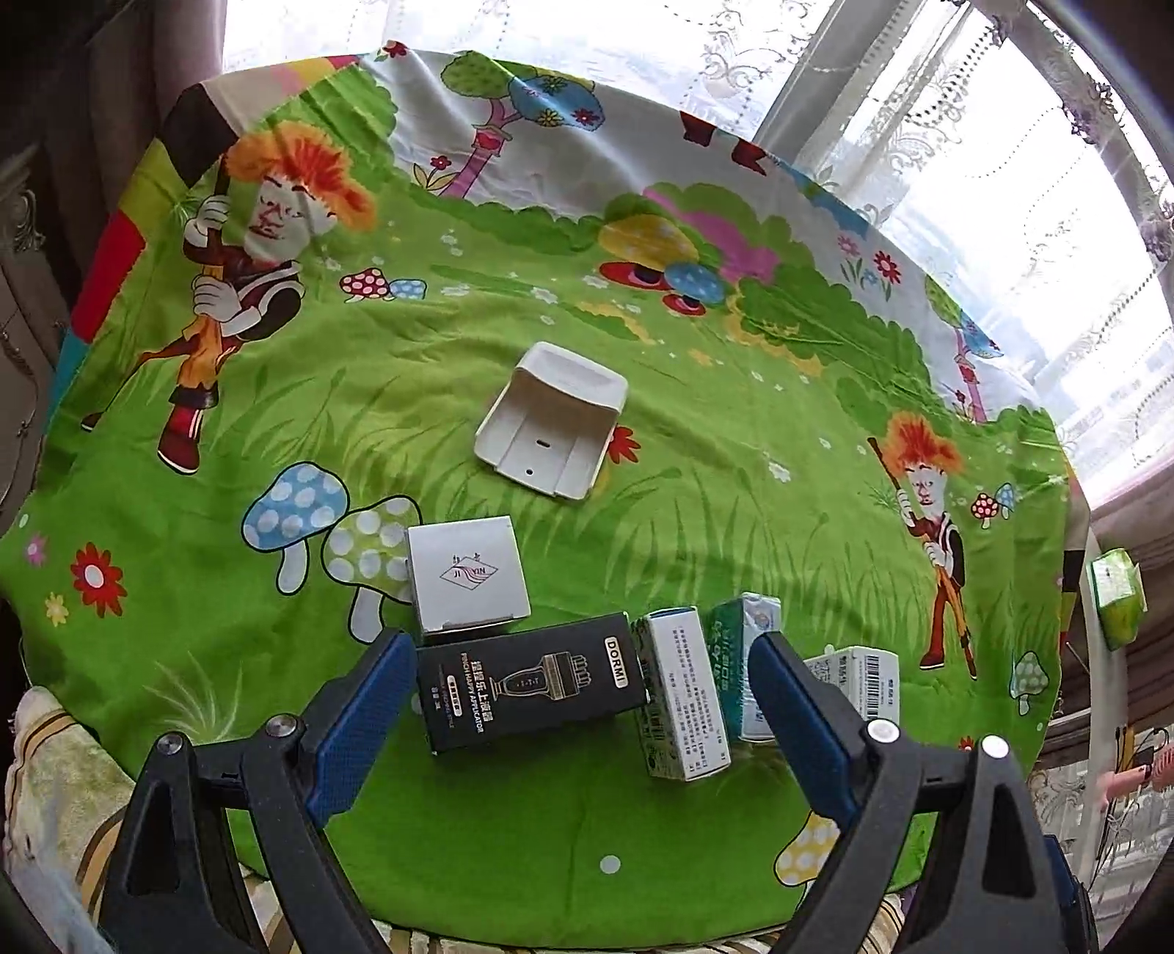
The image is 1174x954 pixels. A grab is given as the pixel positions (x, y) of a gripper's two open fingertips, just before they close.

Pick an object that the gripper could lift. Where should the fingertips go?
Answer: [[483, 391], [623, 454]]

